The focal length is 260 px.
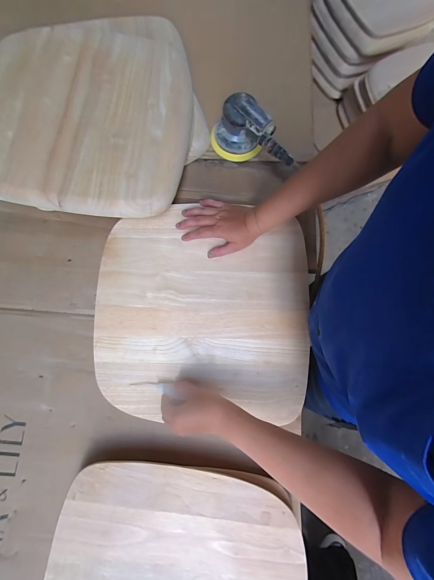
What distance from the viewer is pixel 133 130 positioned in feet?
1.653

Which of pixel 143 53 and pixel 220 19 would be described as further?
pixel 220 19

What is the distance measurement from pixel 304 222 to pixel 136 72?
0.459 metres

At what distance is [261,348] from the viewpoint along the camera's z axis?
50.0cm

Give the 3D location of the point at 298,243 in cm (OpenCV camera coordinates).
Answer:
(16.5, -9.3, 54.8)

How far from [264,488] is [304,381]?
0.199 m

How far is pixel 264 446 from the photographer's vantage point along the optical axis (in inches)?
13.47

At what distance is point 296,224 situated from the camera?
54.3 cm

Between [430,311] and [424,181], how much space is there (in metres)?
0.109

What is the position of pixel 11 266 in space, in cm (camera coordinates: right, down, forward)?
(-43.5, -4.7, 51.3)

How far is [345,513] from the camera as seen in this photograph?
283mm

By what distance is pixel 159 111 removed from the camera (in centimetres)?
52.4

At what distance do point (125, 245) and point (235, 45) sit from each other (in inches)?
41.53

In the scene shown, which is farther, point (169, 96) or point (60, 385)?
point (169, 96)

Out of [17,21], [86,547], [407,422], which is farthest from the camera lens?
[17,21]

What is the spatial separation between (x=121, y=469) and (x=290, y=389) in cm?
33.5

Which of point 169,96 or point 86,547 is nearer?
point 86,547

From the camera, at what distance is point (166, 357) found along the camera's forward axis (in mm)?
483

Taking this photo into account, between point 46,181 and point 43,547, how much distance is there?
666 mm

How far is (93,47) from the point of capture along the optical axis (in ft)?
1.807

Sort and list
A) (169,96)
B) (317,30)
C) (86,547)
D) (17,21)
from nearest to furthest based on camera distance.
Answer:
1. (86,547)
2. (169,96)
3. (17,21)
4. (317,30)

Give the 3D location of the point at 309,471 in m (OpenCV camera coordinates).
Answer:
(0.113, 0.225, 0.314)

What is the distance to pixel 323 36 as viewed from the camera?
121.2cm
